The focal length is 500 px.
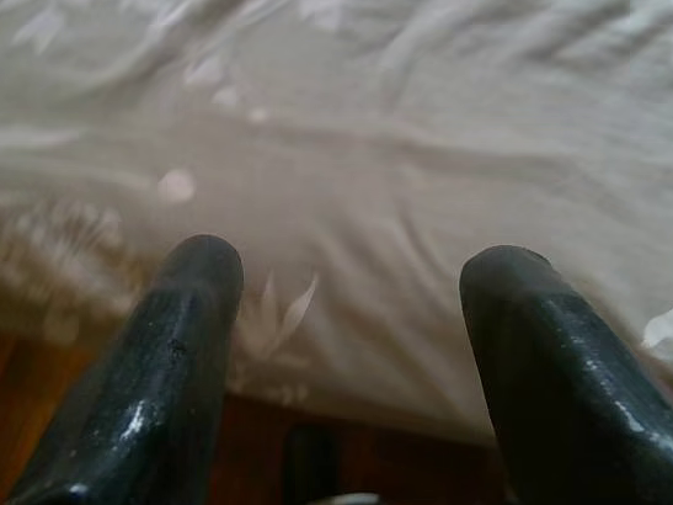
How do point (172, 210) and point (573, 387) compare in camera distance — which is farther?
point (172, 210)

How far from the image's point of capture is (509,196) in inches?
11.93

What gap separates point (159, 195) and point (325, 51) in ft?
0.45

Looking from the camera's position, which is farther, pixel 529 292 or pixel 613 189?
pixel 613 189

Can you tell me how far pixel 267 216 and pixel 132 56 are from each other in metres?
0.13

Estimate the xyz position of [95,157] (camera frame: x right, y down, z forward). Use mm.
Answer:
(-143, -56, 286)

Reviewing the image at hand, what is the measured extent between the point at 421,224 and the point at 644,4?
0.22 meters

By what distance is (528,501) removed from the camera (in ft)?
0.26

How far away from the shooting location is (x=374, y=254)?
0.29 metres

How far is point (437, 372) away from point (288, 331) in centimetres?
9.2

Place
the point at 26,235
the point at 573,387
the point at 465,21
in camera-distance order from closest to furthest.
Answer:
the point at 573,387 < the point at 26,235 < the point at 465,21

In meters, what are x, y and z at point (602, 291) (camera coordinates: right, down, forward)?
(0.155, 0.023, 0.295)

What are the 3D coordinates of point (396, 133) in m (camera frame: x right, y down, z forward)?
(0.037, -0.073, 0.306)

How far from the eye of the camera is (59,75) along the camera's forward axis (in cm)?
29.2

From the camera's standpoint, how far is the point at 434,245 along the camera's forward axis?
294mm

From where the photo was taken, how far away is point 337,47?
31.4 centimetres

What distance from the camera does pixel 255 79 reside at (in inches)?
11.99

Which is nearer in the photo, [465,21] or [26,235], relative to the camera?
[26,235]

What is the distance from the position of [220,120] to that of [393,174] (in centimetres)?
10.9

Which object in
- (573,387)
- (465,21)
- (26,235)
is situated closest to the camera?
(573,387)

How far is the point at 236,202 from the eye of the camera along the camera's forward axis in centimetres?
28.9

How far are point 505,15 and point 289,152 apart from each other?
17.3cm

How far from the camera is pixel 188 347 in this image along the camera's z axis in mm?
63
